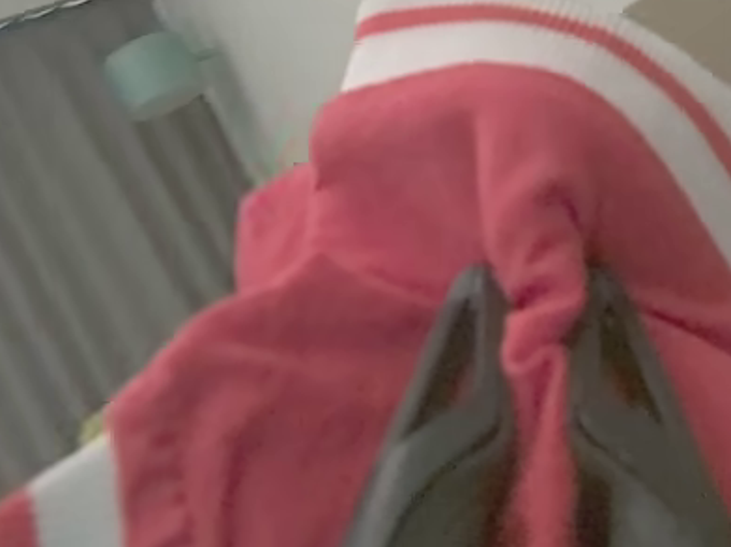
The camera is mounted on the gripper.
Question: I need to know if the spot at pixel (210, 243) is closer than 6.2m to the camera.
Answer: Yes

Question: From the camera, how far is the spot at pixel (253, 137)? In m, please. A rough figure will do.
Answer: Close to 3.3m.

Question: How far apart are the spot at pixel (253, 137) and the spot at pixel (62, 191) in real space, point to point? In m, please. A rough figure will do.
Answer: Somewhere around 0.7m.

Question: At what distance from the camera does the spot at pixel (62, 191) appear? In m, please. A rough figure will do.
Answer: About 3.5m.

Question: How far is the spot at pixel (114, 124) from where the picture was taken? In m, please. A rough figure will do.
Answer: 3.5m.

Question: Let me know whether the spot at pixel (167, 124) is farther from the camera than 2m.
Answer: Yes

